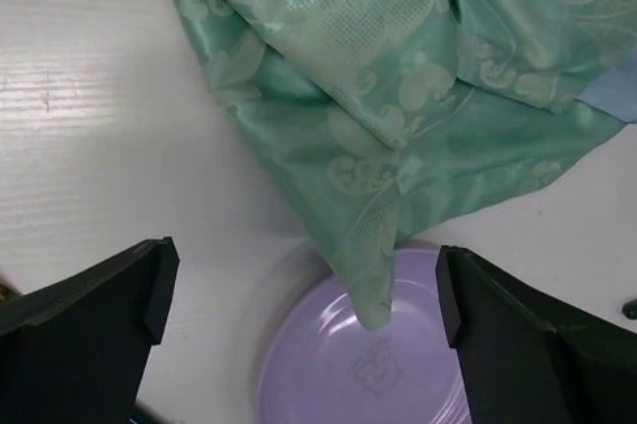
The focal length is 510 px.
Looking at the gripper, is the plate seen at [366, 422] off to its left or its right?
right
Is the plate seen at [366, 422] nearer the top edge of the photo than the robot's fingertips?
no
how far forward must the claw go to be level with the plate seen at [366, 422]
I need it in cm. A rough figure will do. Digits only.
3
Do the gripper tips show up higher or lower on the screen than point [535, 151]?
lower
